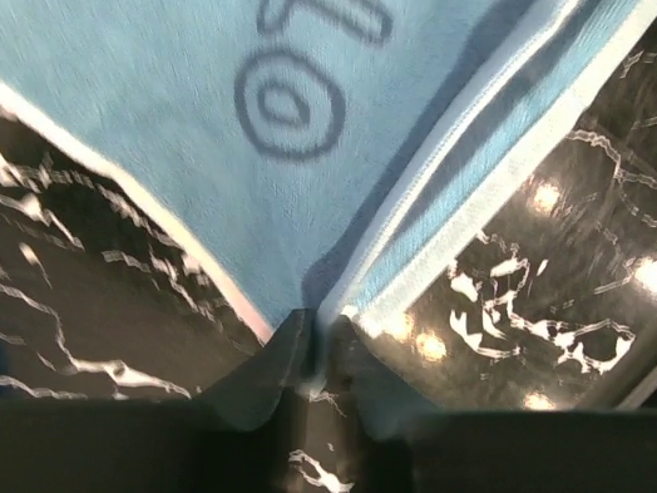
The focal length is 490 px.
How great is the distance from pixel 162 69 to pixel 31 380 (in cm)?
15.8

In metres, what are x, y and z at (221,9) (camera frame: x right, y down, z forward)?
(-0.038, -0.084, 0.174)

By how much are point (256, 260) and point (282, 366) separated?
0.106 metres

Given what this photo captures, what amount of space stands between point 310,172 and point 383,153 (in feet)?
0.094

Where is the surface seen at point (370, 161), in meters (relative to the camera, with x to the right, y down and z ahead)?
(0.016, -0.033, 0.189)

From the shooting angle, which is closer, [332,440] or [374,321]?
[374,321]

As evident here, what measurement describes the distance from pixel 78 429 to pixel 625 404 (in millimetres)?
277

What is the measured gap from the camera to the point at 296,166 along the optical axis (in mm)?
188

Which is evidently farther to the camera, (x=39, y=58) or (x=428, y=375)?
(x=428, y=375)

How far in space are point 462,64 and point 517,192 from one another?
62mm

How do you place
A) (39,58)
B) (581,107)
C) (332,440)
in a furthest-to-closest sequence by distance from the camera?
(332,440) > (581,107) > (39,58)

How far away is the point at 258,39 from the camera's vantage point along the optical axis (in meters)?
0.177

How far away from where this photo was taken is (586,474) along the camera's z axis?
3.1 cm

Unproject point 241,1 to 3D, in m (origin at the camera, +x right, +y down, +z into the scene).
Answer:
(-0.031, -0.086, 0.173)

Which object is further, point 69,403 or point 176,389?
point 176,389

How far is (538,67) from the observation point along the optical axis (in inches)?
7.26

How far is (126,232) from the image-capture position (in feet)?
0.685

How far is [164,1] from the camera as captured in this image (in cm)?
17.3

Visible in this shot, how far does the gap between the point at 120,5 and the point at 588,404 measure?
0.890ft

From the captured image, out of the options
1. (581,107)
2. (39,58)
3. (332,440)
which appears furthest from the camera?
(332,440)

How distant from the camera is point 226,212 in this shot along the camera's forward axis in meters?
0.193

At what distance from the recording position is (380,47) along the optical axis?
17.9cm

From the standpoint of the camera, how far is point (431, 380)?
235 mm
